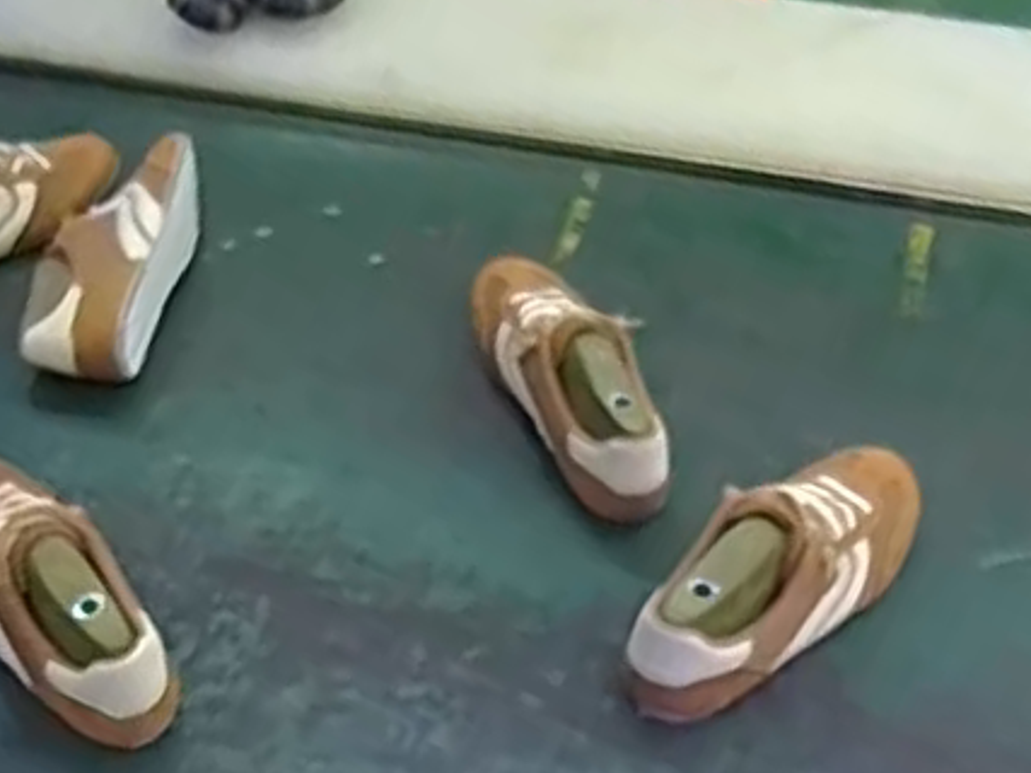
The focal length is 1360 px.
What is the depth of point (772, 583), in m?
0.742
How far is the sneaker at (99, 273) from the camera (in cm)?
98.4
